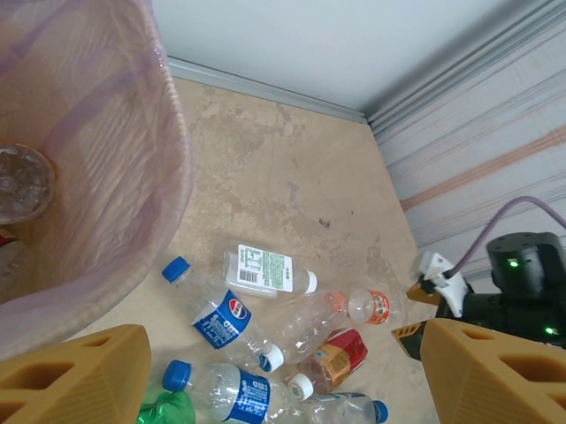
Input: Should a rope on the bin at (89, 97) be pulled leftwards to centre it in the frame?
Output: no
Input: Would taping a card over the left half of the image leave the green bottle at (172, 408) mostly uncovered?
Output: no
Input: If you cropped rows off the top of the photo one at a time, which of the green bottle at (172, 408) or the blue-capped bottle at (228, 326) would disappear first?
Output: the blue-capped bottle
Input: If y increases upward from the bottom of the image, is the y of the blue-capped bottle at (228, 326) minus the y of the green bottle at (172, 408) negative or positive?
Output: positive
